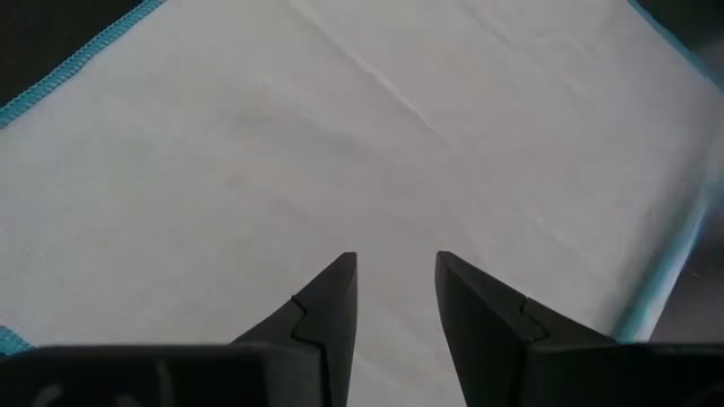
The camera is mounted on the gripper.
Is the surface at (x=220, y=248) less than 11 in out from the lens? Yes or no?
yes
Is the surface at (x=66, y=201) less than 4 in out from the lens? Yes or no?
no
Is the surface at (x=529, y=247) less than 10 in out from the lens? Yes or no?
yes
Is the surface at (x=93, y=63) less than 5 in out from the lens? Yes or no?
no
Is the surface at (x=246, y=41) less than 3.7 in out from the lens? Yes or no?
no
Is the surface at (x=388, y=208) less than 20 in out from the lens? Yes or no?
yes
